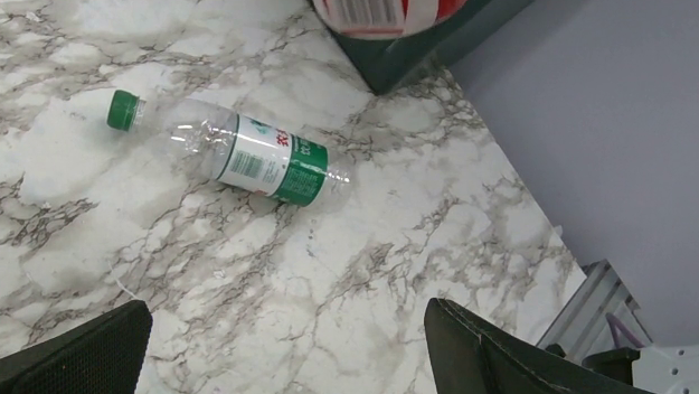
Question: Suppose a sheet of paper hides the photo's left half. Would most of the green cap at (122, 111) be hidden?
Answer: yes

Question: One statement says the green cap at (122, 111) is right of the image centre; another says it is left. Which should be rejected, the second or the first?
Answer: the first

